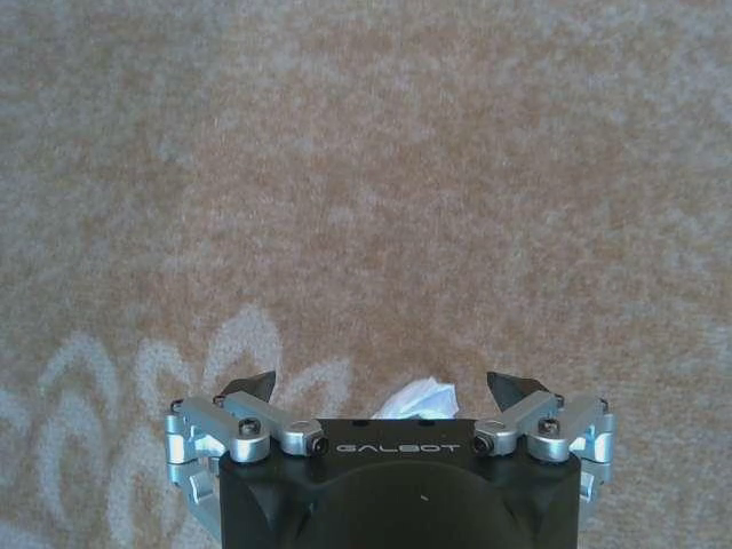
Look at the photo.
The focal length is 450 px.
farther from viewpoint the surface at [21, 487] vs the surface at [89, 57]: the surface at [89, 57]
the small white tissue located at [421, 398] depth: 22.1 cm
measured depth of the surface at [427, 225]: 26.6 cm
the surface at [373, 344] z distance from camera: 24.6 cm
